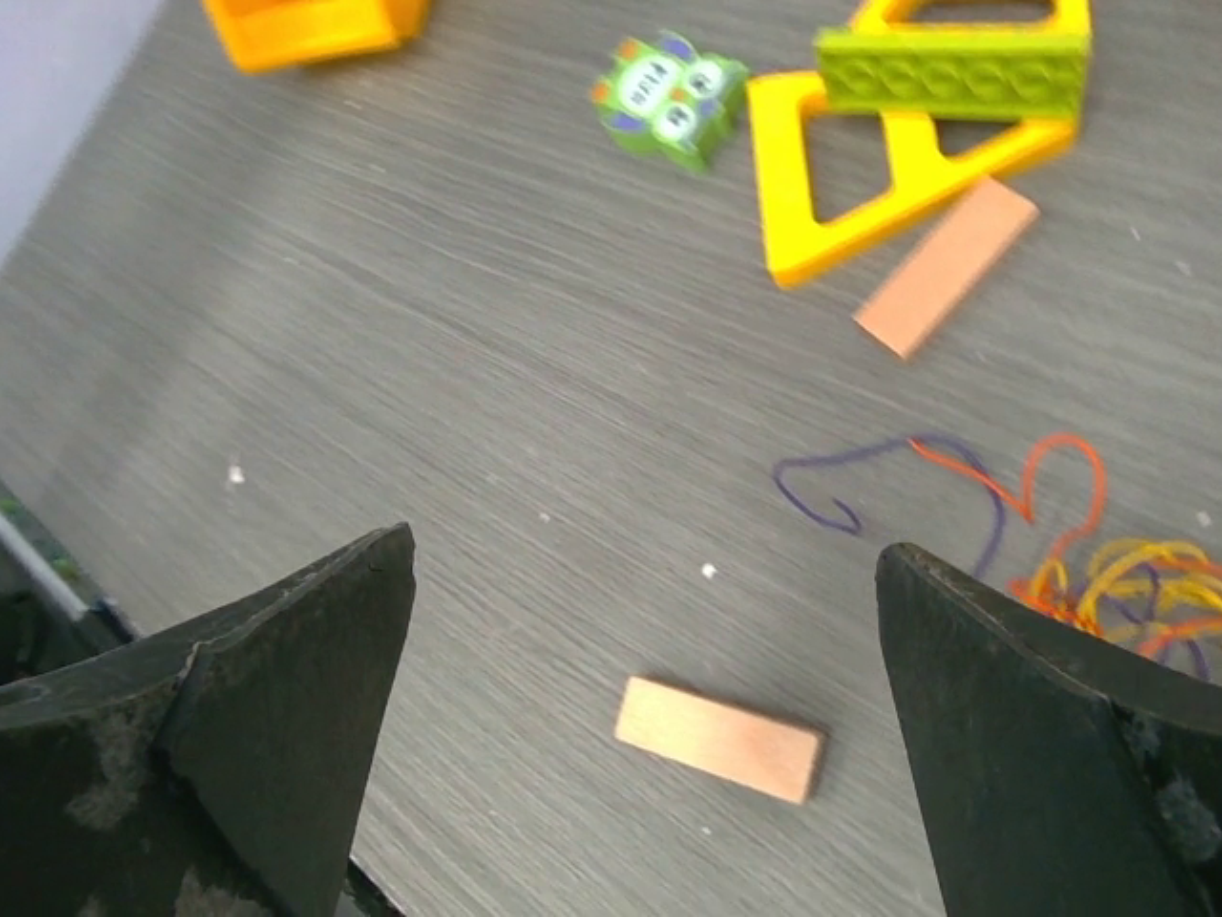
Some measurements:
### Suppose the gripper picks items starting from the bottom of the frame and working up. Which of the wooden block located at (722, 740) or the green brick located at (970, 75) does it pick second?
the green brick

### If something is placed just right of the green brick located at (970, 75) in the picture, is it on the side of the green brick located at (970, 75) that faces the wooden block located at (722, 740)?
no

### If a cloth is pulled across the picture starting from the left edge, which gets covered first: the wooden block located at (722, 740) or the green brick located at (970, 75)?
the wooden block

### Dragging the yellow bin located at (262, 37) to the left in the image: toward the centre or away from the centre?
away from the centre

